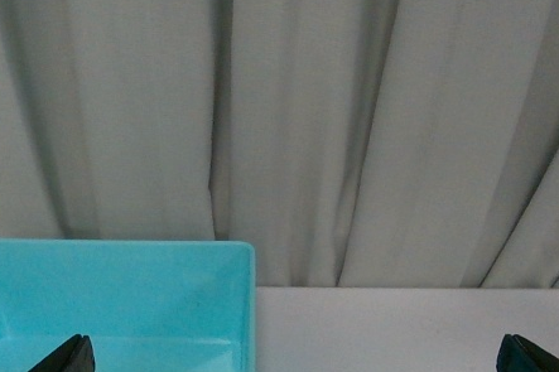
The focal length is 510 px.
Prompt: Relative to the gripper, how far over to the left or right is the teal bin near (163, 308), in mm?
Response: To be in line with the teal bin near (163, 308), the fingertips should slide 79 mm to the left.

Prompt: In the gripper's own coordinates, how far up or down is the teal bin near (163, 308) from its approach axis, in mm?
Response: The up/down offset of the teal bin near (163, 308) from the tool axis, in the tool frame, is 210 mm down.

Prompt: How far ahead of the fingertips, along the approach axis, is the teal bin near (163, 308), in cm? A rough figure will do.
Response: In the pointing direction, the distance still to close between the jaws and the teal bin near (163, 308) is 27 cm.

